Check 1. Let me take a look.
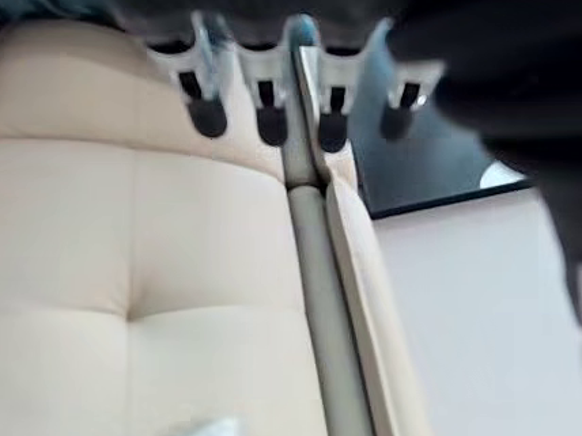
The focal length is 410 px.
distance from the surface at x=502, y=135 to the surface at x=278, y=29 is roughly 4.7cm
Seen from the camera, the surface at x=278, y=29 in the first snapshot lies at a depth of 8.2cm.
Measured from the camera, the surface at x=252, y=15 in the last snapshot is 7.6cm away.
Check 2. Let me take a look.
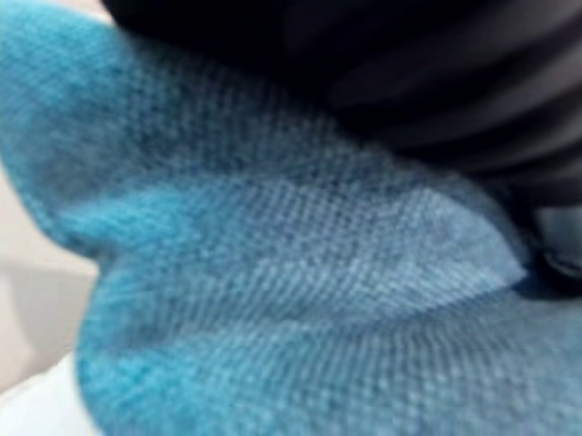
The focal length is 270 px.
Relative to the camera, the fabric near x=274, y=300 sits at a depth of 5.5cm.
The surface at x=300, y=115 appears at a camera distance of 5.2cm.
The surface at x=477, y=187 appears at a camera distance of 6.0cm.
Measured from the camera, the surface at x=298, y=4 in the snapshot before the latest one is 7.0cm away.
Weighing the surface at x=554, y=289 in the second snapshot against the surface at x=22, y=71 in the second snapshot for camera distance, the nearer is the surface at x=22, y=71 in the second snapshot.
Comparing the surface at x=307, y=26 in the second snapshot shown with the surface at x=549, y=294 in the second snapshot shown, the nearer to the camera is the surface at x=307, y=26 in the second snapshot shown.
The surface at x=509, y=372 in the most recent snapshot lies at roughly 4.3cm from the camera.
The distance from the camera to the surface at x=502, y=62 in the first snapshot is 6.2cm.
